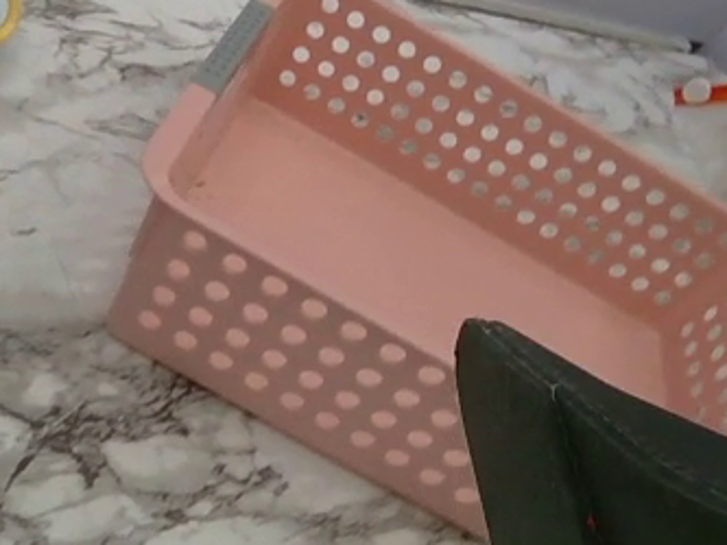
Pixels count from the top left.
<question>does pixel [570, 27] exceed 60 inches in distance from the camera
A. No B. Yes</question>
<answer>A</answer>
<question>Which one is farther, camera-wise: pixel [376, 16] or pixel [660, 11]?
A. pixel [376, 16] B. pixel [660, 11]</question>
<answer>B</answer>
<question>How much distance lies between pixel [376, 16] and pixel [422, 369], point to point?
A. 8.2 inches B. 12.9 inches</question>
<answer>A</answer>
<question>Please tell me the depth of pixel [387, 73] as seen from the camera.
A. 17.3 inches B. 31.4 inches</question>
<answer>A</answer>
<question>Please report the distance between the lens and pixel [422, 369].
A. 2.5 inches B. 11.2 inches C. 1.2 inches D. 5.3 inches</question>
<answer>B</answer>
